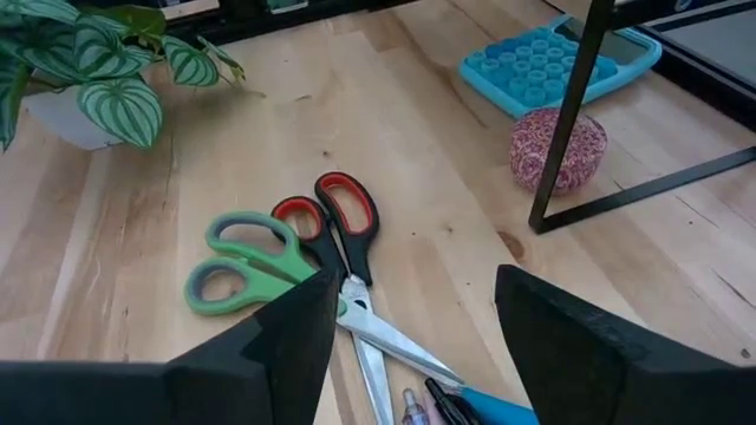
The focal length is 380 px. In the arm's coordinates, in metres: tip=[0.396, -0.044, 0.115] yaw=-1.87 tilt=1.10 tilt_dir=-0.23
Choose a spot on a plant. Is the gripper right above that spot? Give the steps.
Plant: at (88, 47)
Going straight down, the gripper lands at: (429, 403)
Gap right in the image ≈ -0.242 m
Gap up in the image ≈ 0.237 m
Image right, in the arm's axes = (cos(yaw), sin(yaw)) = (cos(-1.87), sin(-1.87)) = (-0.295, -0.956)
Image up, in the arm's axes = (-sin(yaw), cos(yaw)) = (0.956, -0.295)
Move = gap right × image right + gap up × image up = -0.242 × (-0.295, -0.956) + 0.237 × (0.956, -0.295) = (0.298, 0.161) m
Goal = tip + move = (0.396, -0.044) + (0.298, 0.161) = (0.694, 0.117) m
Length of the move = √(0.298² + 0.161²) = 0.339 m
Lined up (within 0.02 m)? 0.339 ≥ 0.02, so no
